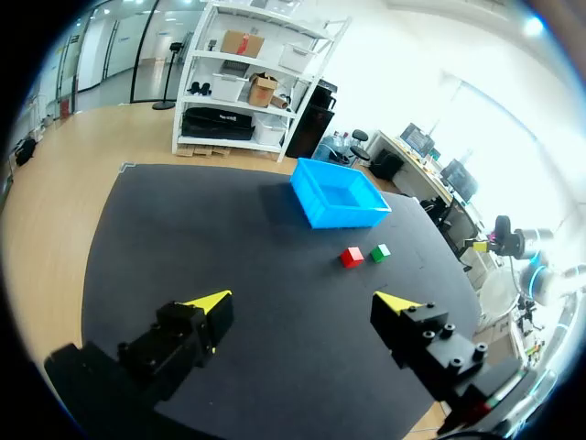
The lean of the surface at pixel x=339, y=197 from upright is 89°.
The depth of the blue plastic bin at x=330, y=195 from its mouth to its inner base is 6.7 centimetres.
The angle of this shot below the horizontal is 42°.
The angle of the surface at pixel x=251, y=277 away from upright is 90°.
